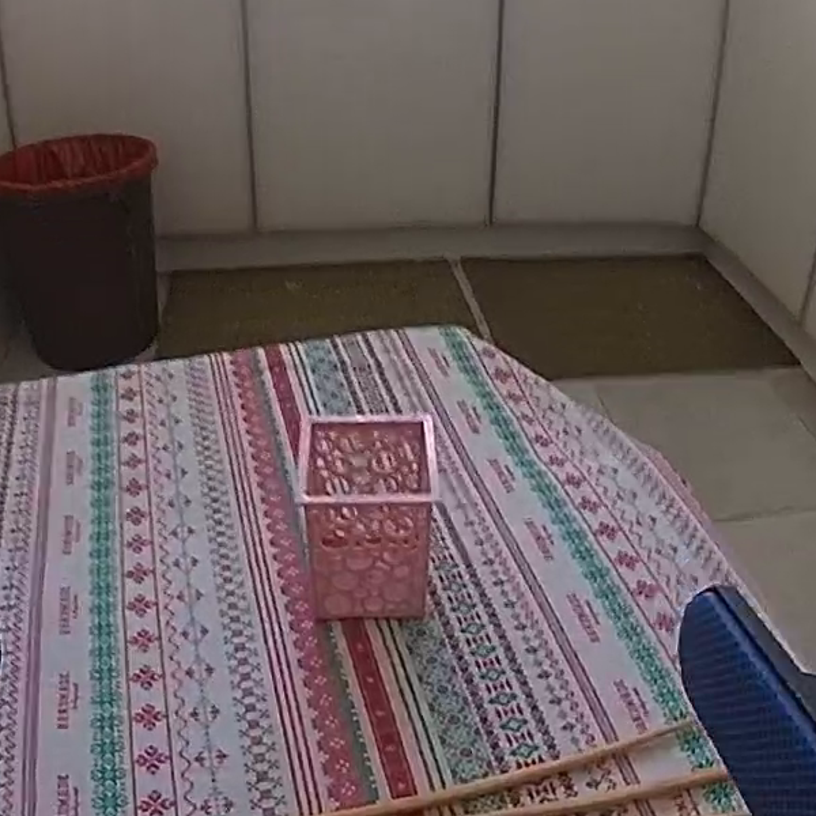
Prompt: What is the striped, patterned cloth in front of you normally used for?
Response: Covering a table

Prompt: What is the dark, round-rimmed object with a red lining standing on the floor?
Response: A trash bin

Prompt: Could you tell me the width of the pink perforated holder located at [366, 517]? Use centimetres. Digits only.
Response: 6.9

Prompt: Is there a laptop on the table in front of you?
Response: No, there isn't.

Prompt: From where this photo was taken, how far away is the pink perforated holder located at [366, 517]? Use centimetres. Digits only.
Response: 44.2

